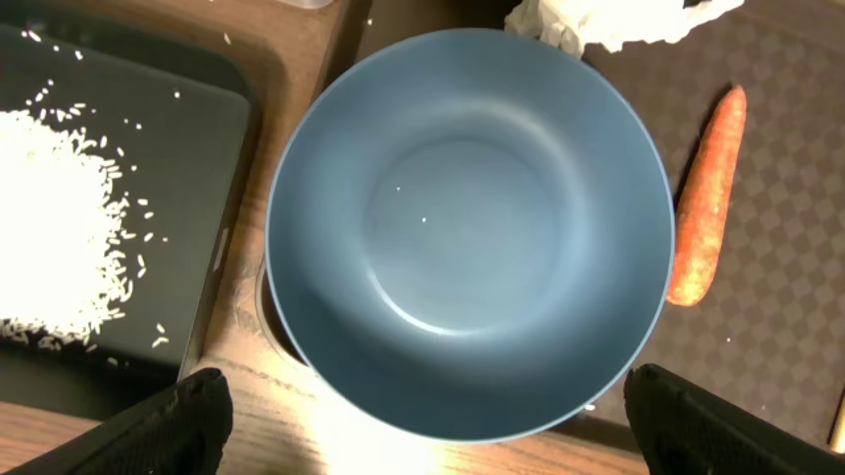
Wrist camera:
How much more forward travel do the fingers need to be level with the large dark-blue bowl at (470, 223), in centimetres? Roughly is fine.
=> ~16 cm
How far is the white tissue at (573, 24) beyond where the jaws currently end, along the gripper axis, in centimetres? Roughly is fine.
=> ~19 cm
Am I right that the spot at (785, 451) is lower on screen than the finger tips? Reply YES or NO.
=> YES
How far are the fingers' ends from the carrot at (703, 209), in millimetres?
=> ~224 mm
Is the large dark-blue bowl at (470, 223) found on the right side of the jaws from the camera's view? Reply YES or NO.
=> YES
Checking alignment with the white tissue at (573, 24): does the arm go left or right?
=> right
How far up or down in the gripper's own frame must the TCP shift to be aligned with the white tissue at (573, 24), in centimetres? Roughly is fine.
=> 7 cm up
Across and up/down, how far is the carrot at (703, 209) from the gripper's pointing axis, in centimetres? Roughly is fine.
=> 16 cm right and 2 cm down
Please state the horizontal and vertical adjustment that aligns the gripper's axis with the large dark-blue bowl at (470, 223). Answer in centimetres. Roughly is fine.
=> 3 cm right and 3 cm down
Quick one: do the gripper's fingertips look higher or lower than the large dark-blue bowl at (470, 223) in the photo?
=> lower
